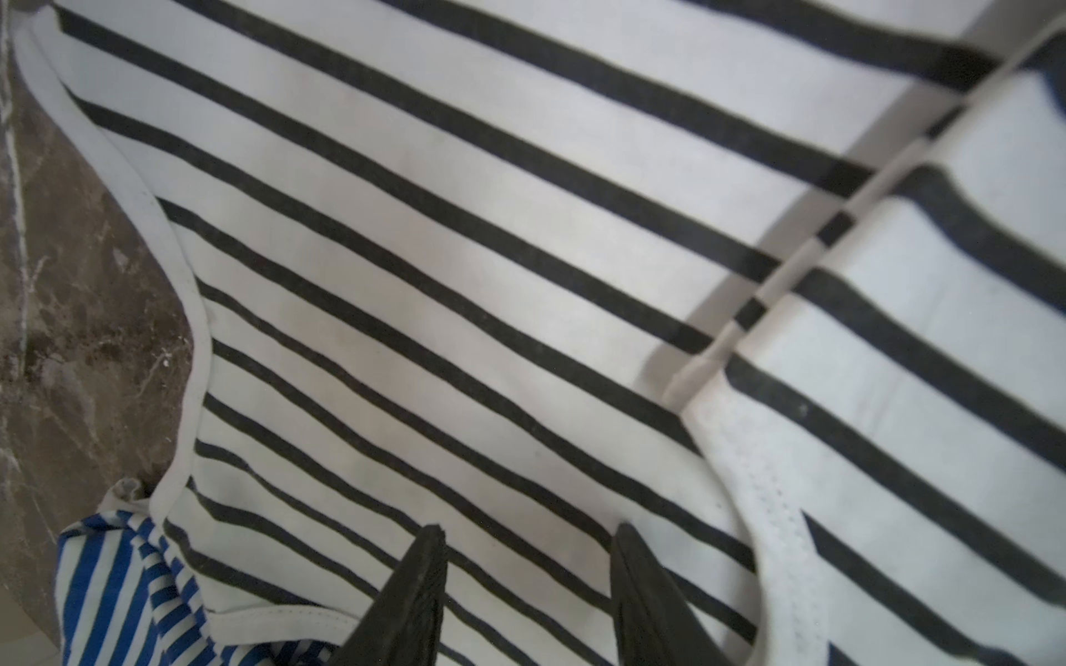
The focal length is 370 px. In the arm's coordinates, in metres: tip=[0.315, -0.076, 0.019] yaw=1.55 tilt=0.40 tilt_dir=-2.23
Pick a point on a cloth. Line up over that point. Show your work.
Cloth: pixel (461, 211)
Where the gripper would land: (540, 516)
Offset right in the image ≈ -0.018 m
Offset up in the image ≈ 0.077 m
Image right, in the arm's axes = (cos(yaw), sin(yaw)) = (cos(1.55), sin(1.55)) = (0.021, 1.000)
Image up, in the arm's axes = (-sin(yaw), cos(yaw)) = (-1.000, 0.021)
Move = offset right × image right + offset up × image up = -0.018 × (0.021, 1.000) + 0.077 × (-1.000, 0.021) = (-0.077, -0.016) m
Goal = tip + move = (0.315, -0.076) + (-0.077, -0.016) = (0.238, -0.092) m
Length of the move = √((-0.077)² + (-0.016)²) = 0.079 m
Already lined up (within 0.02 m)? 0.079 ≥ 0.02, so no
